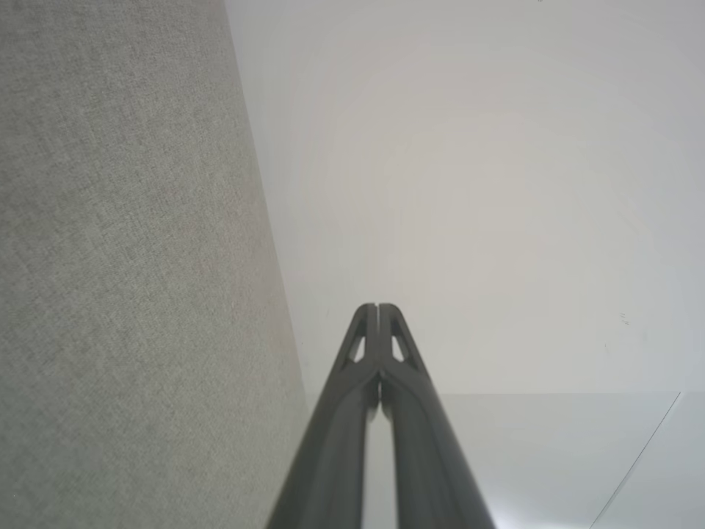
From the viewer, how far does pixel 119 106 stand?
19.1 centimetres

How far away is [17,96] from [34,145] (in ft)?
0.06

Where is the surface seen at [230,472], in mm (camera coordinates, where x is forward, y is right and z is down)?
(310, -101, 173)

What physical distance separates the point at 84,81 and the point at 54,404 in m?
0.14

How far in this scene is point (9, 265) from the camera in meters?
0.14

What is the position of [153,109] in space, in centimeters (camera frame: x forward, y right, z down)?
(21.7, -11.7, -9.1)

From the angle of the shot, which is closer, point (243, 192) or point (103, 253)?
point (103, 253)

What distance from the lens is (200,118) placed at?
0.27 metres

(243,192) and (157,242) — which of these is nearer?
(157,242)

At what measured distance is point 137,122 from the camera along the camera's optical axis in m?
0.20

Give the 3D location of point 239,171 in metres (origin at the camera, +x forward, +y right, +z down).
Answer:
(0.335, -0.102, -0.084)

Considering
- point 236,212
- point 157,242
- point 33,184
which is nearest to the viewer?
point 33,184

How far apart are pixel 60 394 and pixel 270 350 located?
24.8 centimetres

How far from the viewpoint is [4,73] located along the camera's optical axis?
0.13 meters

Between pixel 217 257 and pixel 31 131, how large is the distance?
15.0cm

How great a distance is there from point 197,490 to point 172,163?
22.3 cm

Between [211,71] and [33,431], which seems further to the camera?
[211,71]

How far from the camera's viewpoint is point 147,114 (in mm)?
211

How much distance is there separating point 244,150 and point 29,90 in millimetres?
207

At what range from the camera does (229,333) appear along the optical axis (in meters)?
0.30

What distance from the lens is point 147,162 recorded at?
0.21 m

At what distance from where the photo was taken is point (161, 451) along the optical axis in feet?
0.73

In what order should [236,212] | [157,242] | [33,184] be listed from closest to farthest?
1. [33,184]
2. [157,242]
3. [236,212]
